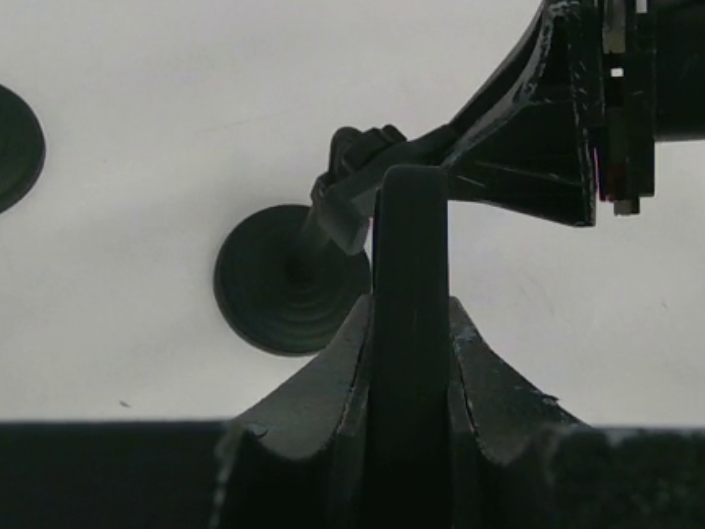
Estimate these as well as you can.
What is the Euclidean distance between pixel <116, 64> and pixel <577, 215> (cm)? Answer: Close to 39.0 cm.
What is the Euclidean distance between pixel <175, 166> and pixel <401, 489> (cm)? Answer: Close to 43.0 cm.
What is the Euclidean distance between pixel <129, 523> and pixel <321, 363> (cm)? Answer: Close to 7.2 cm.
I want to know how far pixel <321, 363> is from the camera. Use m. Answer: It's 0.105 m away.
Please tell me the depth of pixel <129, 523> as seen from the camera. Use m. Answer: 0.033 m from the camera.
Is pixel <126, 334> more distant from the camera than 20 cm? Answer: yep
